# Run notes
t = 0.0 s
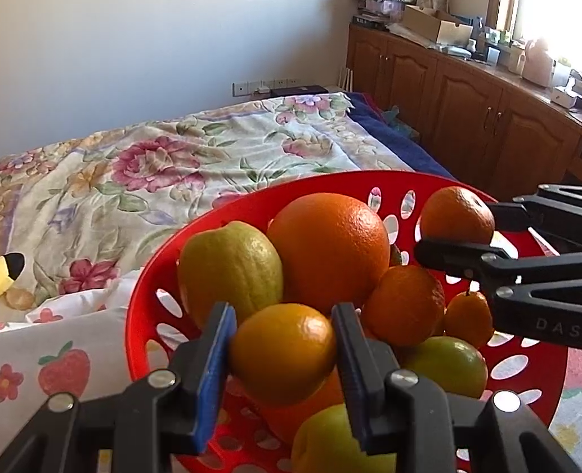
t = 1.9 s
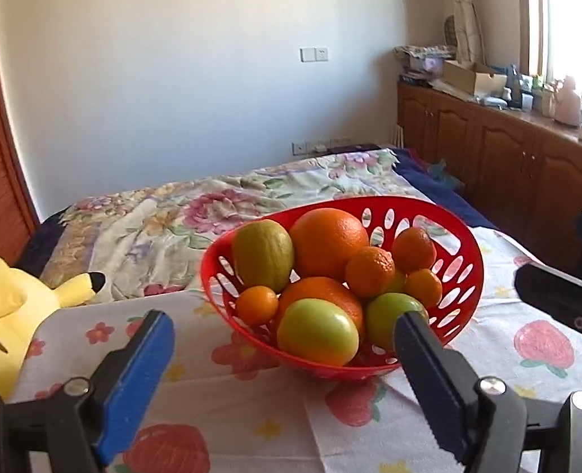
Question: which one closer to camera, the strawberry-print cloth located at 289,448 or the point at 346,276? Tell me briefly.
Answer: The strawberry-print cloth located at 289,448.

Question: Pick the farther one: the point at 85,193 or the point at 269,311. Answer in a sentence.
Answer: The point at 85,193 is further away.

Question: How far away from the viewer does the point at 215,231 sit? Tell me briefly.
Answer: Approximately 105.1 centimeters.

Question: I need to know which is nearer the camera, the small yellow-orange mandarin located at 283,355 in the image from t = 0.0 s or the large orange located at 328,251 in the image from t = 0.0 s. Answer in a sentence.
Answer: It looks like the small yellow-orange mandarin is nearer.

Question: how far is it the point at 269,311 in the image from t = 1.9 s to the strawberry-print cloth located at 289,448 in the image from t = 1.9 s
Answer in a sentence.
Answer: My estimate is 11.5 centimeters.

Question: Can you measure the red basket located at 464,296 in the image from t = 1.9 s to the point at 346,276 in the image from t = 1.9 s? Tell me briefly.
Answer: Around 10.7 centimeters.

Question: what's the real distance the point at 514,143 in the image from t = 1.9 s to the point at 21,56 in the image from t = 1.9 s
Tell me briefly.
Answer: Straight line: 269.4 centimeters.

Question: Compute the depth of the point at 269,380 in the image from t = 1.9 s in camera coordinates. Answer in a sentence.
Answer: The point at 269,380 in the image from t = 1.9 s sits about 29.6 centimeters away.

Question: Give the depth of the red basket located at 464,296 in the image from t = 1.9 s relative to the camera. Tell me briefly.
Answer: Close to 27.0 centimeters.

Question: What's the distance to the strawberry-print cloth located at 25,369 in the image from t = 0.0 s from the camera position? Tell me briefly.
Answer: About 20.3 centimeters.

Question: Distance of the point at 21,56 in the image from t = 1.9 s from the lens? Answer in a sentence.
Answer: The point at 21,56 in the image from t = 1.9 s sits about 136.7 centimeters away.

